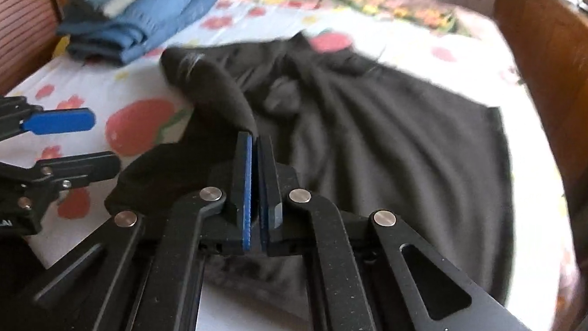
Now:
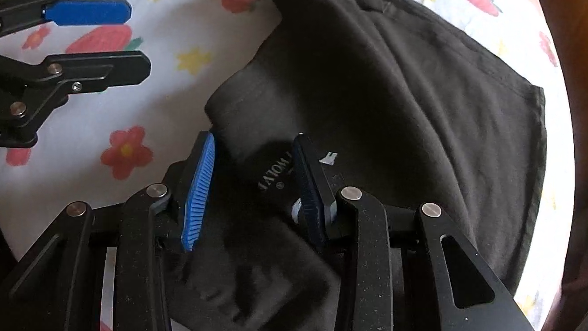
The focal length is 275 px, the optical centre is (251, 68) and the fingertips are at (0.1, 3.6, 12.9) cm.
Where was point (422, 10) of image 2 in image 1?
[396, 72]
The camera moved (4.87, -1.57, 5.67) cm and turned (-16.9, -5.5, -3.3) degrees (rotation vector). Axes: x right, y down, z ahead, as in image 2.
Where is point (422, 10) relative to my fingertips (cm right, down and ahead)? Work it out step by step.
Match in image 1: (396, 72)
Lens distortion: too large to triangulate
Estimated depth ≈ 18.7 cm
Right of the camera ≈ 13.8 cm
Down from the camera ≈ -4.7 cm
Offset = (right, down, depth) − fingertips = (13.8, -4.7, 18.7) − (0.1, 3.6, 12.9) = (13.7, -8.3, 5.8) cm
If I closed now, would that point be between the fingertips? no
